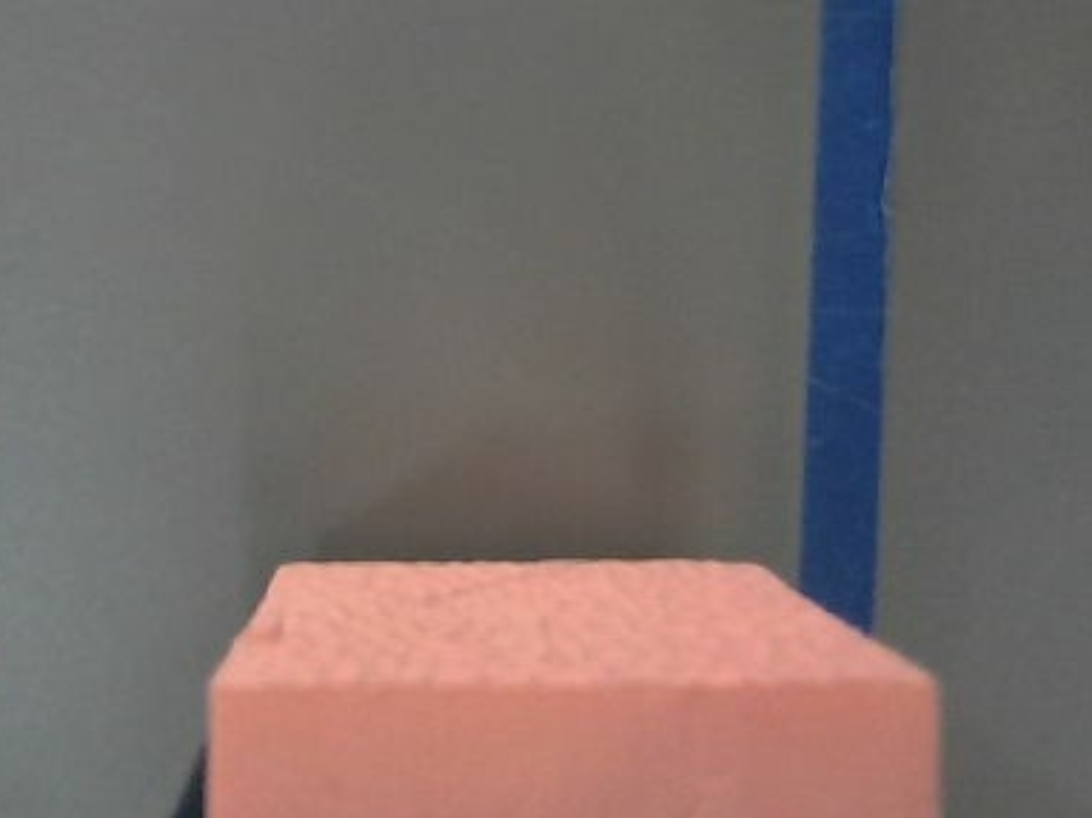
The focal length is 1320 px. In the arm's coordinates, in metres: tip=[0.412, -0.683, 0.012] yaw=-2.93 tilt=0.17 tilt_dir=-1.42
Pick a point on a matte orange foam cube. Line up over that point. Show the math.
Matte orange foam cube: at (477, 759)
Where the gripper would land: (521, 754)
Gap right in the picture ~ -0.006 m
Gap up in the picture ~ 0.013 m
Picture right, in the arm's axes = (cos(yaw), sin(yaw)) = (cos(-2.93), sin(-2.93)) = (-0.978, -0.210)
Picture up, in the arm's axes = (-sin(yaw), cos(yaw)) = (0.210, -0.978)
Move = gap right * picture right + gap up * picture up = -0.006 * (-0.978, -0.210) + 0.013 * (0.210, -0.978) = (0.009, -0.011) m
Goal = tip + move = (0.412, -0.683) + (0.009, -0.011) = (0.421, -0.694) m
Length of the move = sqrt(0.009**2 + (-0.011)**2) = 0.014 m
Already lined up (within 0.02 m)? 0.014 < 0.02, so yes
